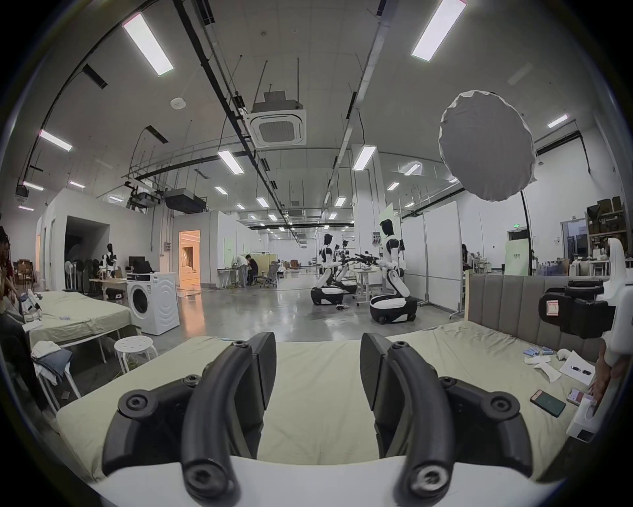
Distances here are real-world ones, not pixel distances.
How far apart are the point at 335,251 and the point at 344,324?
77.02 inches

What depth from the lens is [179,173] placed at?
19.928 feet

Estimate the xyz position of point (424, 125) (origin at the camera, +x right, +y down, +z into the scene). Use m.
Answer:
(3.598, -4.318, 4.604)

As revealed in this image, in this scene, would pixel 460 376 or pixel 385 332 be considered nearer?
pixel 460 376

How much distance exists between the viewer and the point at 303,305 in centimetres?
418.2

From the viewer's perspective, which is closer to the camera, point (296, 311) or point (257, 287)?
point (296, 311)

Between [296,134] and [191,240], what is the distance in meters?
6.459

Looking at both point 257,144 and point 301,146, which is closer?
point 257,144

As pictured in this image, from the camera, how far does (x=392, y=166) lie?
23.821 feet

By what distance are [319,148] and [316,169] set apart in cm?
126.1

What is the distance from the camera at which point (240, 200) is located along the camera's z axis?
27.633ft

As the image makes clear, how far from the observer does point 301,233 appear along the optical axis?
8.501m

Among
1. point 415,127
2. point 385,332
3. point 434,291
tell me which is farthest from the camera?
point 415,127

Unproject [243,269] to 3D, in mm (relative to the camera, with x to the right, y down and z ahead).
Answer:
(-2962, 591, 7157)

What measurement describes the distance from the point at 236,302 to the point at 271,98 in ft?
18.097

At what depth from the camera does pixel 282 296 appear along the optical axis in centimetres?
529.6

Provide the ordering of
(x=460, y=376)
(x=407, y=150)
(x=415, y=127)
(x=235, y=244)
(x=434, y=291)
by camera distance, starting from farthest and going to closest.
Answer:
(x=235, y=244) → (x=407, y=150) → (x=415, y=127) → (x=434, y=291) → (x=460, y=376)

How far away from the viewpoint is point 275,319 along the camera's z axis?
3166 millimetres

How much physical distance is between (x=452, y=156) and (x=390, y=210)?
2752 millimetres

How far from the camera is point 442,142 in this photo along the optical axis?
1134 mm

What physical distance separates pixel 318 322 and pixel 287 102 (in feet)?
12.179

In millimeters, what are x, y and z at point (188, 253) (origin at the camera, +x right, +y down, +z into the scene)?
(-5460, -21, 6803)

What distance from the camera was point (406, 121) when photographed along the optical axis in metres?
4.622
